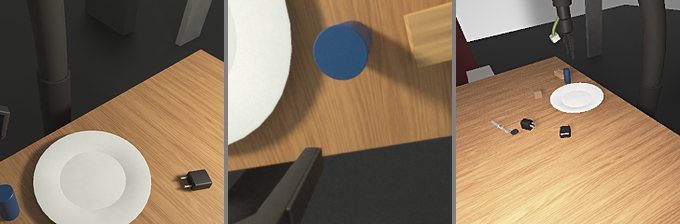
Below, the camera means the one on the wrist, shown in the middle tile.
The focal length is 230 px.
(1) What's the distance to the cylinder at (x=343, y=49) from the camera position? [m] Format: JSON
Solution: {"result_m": 0.133}
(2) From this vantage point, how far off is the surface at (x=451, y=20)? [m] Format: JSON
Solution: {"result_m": 0.157}
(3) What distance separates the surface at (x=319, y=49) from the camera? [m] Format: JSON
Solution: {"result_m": 0.135}
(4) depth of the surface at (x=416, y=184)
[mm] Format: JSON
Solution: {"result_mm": 1031}
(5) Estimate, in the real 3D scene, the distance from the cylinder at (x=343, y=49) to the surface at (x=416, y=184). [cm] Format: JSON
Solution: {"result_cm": 103.0}
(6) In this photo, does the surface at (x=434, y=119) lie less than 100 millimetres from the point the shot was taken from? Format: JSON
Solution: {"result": false}
